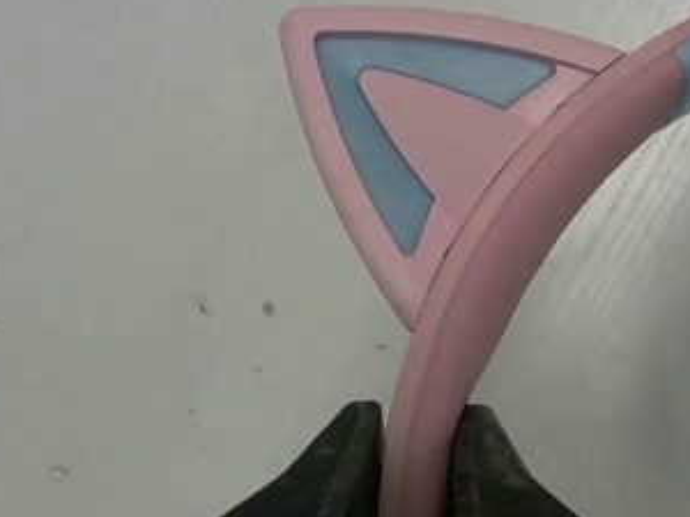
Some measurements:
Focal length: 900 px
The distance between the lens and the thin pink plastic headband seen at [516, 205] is 5.0 inches.
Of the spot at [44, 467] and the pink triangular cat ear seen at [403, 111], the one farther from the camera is the spot at [44, 467].
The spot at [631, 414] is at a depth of 12.7 inches.
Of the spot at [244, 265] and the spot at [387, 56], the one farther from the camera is the spot at [244, 265].
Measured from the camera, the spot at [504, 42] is 5.4 inches away.
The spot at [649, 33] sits 13.2 inches from the camera.
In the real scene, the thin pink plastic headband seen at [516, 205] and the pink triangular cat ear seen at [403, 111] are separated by 0.9 inches, point to point.
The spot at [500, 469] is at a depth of 4.3 inches.
